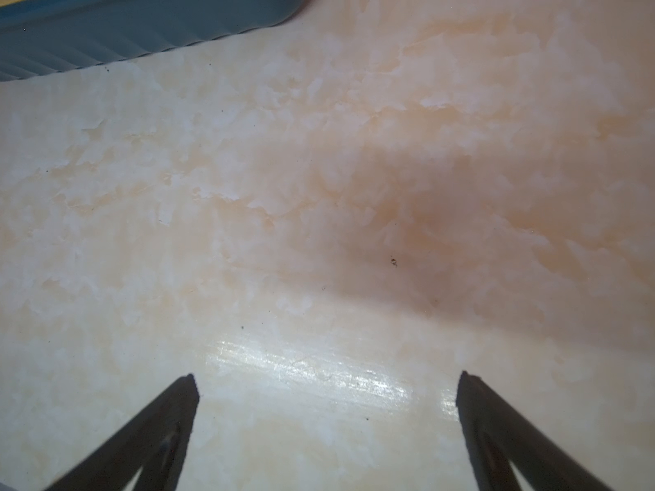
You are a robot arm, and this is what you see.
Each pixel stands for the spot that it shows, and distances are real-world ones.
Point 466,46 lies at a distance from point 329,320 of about 18.2 centimeters.
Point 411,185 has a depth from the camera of 17.5 centimeters.
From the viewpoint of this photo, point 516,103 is 16.4 centimeters away.
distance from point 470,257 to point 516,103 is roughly 8.9 centimeters
